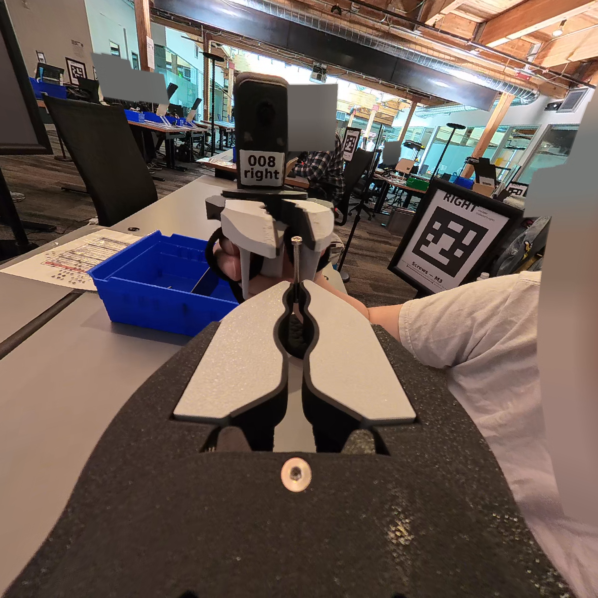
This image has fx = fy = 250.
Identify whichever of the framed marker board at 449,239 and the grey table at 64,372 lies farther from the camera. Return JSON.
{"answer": "framed marker board"}
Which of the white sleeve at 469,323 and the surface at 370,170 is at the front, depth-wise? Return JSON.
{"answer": "white sleeve at 469,323"}
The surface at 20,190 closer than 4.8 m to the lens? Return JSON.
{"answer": true}
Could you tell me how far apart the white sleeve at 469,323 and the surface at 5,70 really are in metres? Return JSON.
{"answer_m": 1.135}
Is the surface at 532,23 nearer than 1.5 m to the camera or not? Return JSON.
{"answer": false}
